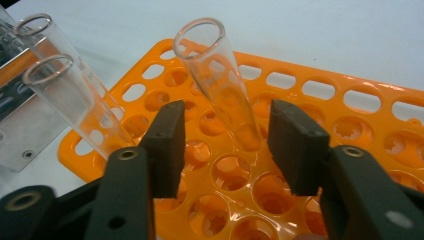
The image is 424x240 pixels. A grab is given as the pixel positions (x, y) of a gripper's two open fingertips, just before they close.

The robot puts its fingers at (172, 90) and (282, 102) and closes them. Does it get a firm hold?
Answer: Yes

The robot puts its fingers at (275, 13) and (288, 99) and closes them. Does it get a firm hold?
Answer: No

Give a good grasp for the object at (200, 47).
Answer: [[157, 104], [292, 101]]

